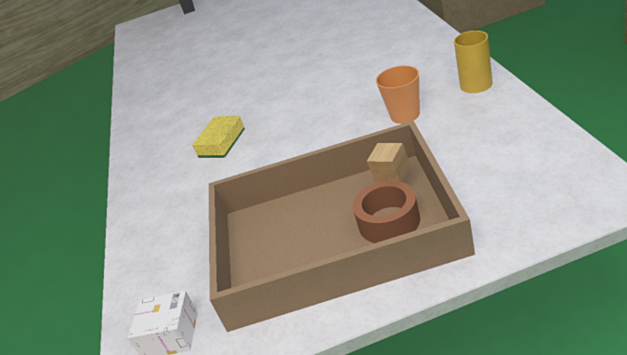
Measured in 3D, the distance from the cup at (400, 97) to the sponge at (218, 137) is 0.410 metres.
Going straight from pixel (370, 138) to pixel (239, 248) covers 0.311 metres.
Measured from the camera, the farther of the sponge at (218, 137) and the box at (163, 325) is the sponge.
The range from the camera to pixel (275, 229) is 1.113 metres.
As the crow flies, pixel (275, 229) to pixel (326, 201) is 0.107 metres.
